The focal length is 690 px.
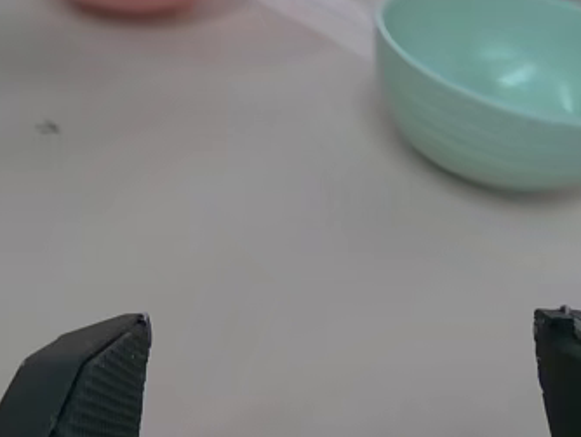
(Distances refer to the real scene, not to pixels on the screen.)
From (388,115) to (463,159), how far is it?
0.065 m

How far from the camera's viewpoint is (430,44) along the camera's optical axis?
1.089 ft

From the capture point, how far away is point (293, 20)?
40.8cm

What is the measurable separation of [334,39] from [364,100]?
65mm

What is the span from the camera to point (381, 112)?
34.0cm

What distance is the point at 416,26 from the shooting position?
32.3cm

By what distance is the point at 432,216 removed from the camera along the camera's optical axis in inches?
11.13

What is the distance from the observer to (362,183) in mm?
294

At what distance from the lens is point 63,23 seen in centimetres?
36.3

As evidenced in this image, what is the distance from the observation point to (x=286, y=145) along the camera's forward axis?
309mm

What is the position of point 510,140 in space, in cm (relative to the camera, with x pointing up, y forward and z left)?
(3.0, 26.5, -8.4)

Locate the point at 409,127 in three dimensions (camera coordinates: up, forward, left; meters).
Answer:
(0.038, 0.292, -0.050)

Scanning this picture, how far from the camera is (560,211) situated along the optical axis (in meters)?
0.297

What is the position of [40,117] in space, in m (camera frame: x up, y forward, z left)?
(0.044, 0.300, 0.109)
